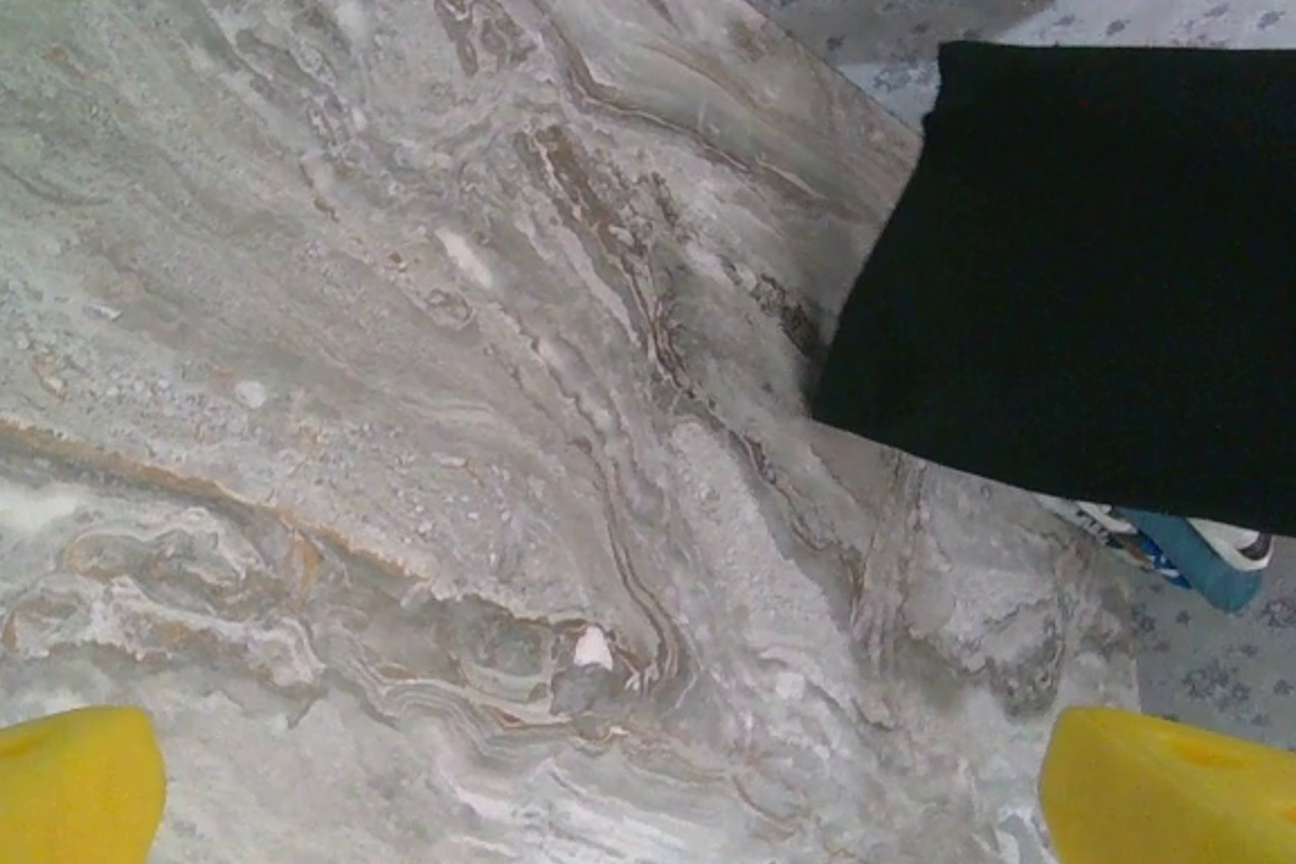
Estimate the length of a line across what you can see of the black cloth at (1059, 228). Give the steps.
Actual size: about 20.9 cm
Edges: (1052, 494), (1064, 48)
Apparent size = sqrt((1064 - 1052)^2 + (494 - 48)^2) = 446 px
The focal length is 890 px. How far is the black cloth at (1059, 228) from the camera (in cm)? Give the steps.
Depth = focal length * actual size / apparent size = 890 * 20.9 / 446 = 41.7 cm
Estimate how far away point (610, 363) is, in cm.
42.5
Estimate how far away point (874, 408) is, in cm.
49.4
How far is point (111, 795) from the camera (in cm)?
8.6
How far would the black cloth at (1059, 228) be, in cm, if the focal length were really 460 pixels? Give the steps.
Depth = focal length * actual size / apparent size = 460 * 20.9 / 446 = 21.6 cm
